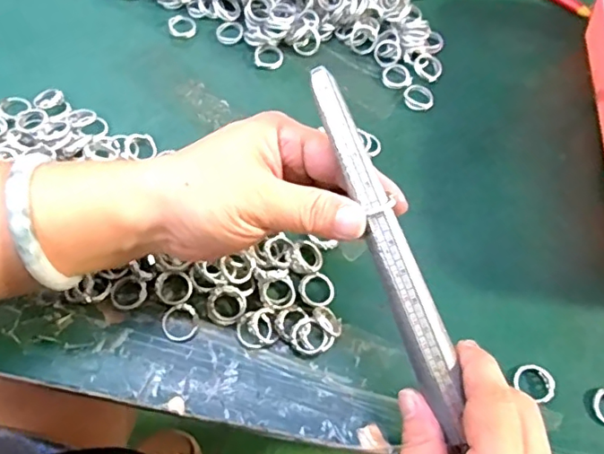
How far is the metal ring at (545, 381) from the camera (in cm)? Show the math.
Edges: (516, 369), (555, 395)
Real size ≈ 2.8 cm
Size in the image = √((555 − 516)² + (395 − 369)²) = 47 px
Focal length ≈ 540 px
Depth = focal length × real size ÷ size in the image = 540 × 2.8 ÷ 47 = 32.2 cm
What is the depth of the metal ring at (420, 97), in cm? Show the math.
Edges: (403, 97), (433, 97)
Real size ≈ 2.4 cm
Size in the image = 433 − 403 = 30 px
Depth = focal length × real size ÷ size in the image = 540 × 2.4 ÷ 30 = 43.2 cm
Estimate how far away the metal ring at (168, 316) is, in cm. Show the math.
Edges: (180, 303), (180, 342)
Real size ≈ 2.3 cm
Size in the image = 342 − 303 = 39 px
Depth = focal length × real size ÷ size in the image = 540 × 2.3 ÷ 39 = 31.8 cm
